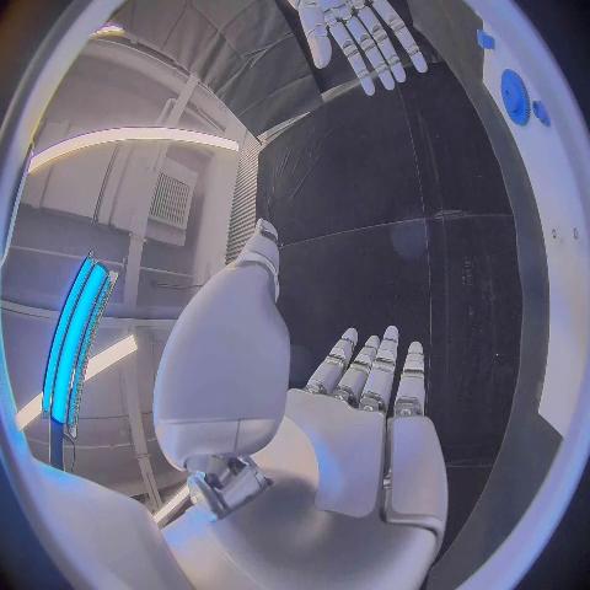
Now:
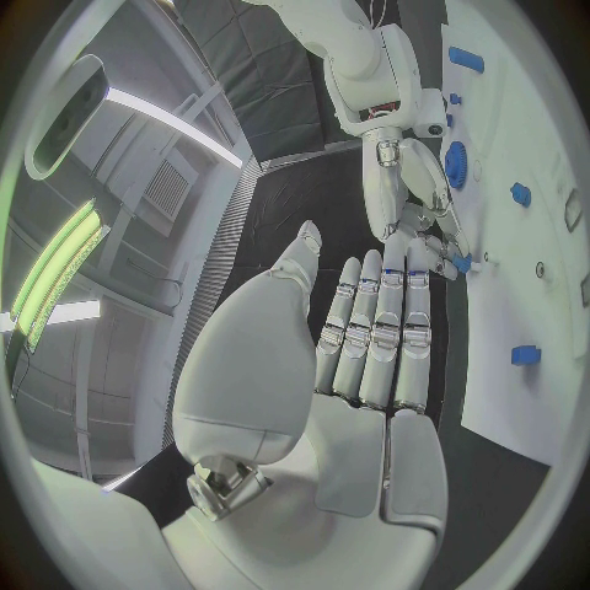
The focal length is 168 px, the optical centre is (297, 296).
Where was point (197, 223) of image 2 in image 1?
[208, 221]
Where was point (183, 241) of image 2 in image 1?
[200, 243]
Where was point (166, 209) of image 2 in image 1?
[175, 220]
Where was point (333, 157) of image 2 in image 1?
[336, 104]
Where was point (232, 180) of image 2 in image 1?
[233, 165]
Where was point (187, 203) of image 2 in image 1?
[194, 206]
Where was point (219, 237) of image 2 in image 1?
[234, 228]
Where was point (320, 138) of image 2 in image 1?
[316, 89]
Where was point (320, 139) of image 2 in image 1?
[316, 90]
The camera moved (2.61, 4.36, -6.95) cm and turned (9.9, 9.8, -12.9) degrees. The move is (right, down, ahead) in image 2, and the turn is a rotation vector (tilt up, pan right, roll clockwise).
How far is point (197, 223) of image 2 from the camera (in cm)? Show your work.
Same point in image 1: (208, 221)
Lens distortion: too large to triangulate
Estimated depth ≈ 191.6 cm
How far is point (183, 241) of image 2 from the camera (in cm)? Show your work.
Same point in image 1: (200, 243)
Lens distortion: too large to triangulate
Estimated depth ≈ 186.0 cm
